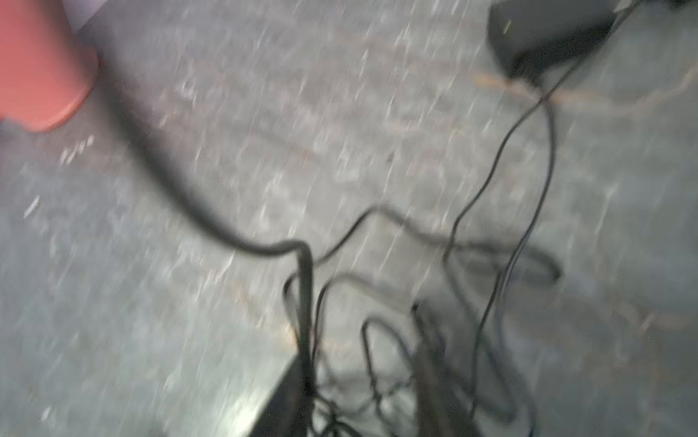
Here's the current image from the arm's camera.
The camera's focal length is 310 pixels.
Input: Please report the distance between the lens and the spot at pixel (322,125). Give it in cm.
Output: I'd say 20.0 cm.
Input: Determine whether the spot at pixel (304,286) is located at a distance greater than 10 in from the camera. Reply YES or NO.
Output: NO.
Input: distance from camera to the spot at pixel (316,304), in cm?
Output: About 17.0 cm.
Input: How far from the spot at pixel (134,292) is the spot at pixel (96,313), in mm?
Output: Around 31 mm, point to point.
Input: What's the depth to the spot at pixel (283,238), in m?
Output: It's roughly 0.187 m from the lens.
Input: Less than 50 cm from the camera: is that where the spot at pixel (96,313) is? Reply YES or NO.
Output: YES.
